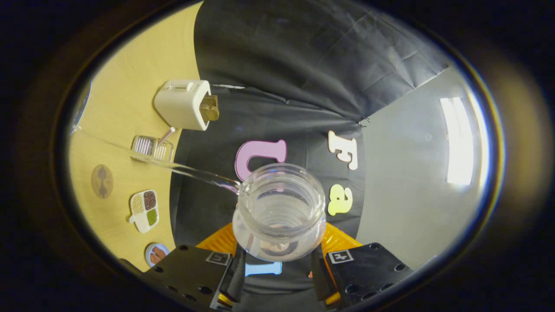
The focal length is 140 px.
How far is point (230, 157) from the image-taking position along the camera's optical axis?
0.766 meters

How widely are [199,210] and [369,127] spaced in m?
1.586

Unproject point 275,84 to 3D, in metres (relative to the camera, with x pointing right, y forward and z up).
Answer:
(-0.040, 0.873, 0.621)

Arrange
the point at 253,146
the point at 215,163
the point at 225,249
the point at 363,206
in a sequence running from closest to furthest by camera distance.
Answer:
the point at 225,249 < the point at 215,163 < the point at 253,146 < the point at 363,206

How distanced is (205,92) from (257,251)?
50.1cm

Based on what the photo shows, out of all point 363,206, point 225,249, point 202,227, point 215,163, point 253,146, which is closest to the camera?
point 225,249

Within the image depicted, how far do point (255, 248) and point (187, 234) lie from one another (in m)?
0.751

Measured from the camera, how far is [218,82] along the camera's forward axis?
2.691 feet

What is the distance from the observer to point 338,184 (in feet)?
3.064

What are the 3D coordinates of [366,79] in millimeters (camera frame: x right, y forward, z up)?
(598, 694, 649)

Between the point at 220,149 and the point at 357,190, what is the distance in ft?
3.390

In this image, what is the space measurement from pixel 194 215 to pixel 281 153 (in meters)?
0.653

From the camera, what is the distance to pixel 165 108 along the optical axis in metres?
0.306

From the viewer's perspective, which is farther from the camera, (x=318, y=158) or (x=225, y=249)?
(x=318, y=158)

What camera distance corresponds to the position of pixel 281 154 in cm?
86.6

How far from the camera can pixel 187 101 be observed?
31.1 cm

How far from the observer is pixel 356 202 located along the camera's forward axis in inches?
37.18

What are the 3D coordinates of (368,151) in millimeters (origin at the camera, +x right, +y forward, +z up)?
(845, 1187, 107)

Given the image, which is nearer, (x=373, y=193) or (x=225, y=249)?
(x=225, y=249)

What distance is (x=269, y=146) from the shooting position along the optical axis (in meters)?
0.861

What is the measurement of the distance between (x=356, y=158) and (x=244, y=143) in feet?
2.954

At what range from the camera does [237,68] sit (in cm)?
71.2

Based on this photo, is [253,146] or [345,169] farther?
[345,169]
